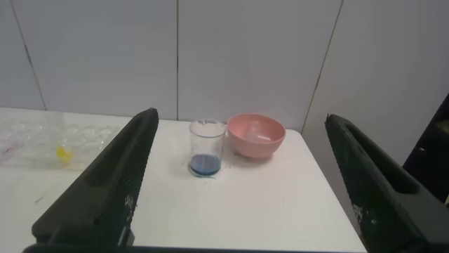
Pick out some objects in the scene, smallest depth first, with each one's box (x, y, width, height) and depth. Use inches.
1. clear plastic tray: [0, 112, 120, 57]; 19.4 in
2. clear plastic cup: [189, 119, 38, 57]; 20.8 in
3. pink bowl: [227, 113, 59, 45]; 24.5 in

